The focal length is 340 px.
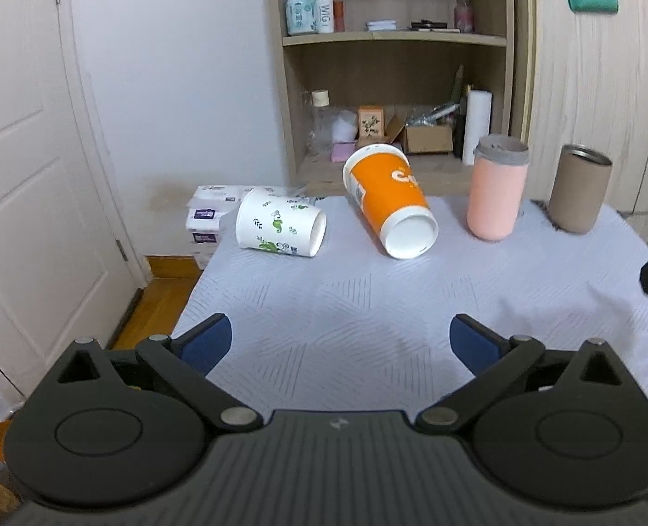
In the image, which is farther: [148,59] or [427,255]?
[148,59]

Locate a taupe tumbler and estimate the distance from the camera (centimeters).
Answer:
(579,189), 33.0 centimeters

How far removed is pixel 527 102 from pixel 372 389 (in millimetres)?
625

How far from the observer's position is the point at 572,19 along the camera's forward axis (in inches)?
15.68

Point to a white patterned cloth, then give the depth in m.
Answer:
[356, 302], 0.316 m

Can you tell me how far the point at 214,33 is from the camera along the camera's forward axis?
33.84 inches

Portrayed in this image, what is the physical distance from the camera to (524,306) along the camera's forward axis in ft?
0.942

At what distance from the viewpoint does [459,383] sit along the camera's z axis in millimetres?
235

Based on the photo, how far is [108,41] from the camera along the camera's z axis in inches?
33.59

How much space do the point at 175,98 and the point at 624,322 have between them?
127.8cm

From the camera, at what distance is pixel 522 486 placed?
0.039 m

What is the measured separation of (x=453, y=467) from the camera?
4.6cm

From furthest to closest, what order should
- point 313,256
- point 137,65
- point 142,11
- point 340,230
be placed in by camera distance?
point 137,65 → point 142,11 → point 340,230 → point 313,256

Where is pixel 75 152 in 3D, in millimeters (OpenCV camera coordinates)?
(-918, -381, 964)

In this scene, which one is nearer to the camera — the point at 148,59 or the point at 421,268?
the point at 421,268

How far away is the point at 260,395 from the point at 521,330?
0.226 m

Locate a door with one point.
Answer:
(25, 160)

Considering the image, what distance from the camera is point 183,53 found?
90.2 centimetres

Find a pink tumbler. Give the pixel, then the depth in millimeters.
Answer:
(496, 187), 330 millimeters

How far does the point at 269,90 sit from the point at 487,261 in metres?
0.893

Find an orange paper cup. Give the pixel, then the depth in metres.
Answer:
[389, 198], 0.347 metres

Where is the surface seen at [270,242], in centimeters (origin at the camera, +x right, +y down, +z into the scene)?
(-5.6, -2.2, 35.5)
